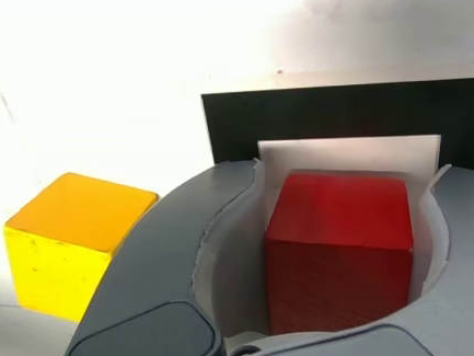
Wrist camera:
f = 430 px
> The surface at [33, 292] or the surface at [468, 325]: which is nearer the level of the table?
surface at [33, 292]
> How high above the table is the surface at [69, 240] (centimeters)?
3.6
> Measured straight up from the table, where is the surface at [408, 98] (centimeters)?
0.0
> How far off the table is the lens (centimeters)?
13.9
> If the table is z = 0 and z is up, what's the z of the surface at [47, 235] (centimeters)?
3.6
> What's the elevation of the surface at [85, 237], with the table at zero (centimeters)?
3.3
